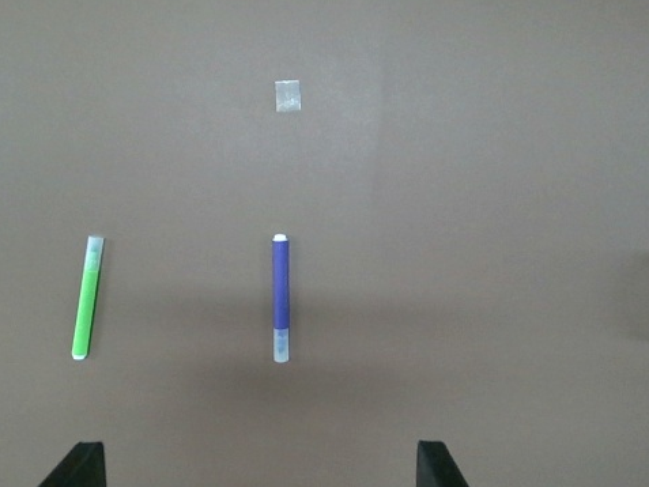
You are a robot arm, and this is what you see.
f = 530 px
Question: How far away from the viewer does the spot at (395, 182) sit in centimetres? Just the number.
Answer: 54

Question: At what distance from the camera does the spot at (336, 60) appear in centimetres? Just the number.
Answer: 52

Question: What's the range from the camera to the spot at (441, 10) in centimetres? Just the number.
Answer: 52

Question: Looking at this photo, what's the depth of the spot at (534, 460) in centimetres? Just the number.
Answer: 57

Question: depth of the spot at (433, 180)
Answer in centimetres. Just the number.
Answer: 54

Question: At what distance from the camera does the spot at (332, 406) appear in centimetres? Just the number.
Answer: 56

Question: I'd like the distance from the camera to the spot at (123, 71). Answer in centimetres. Just the number.
Answer: 52

Question: What distance separates the spot at (332, 406) from the spot at (534, 460) in centimetres? Just the number.
Answer: 22

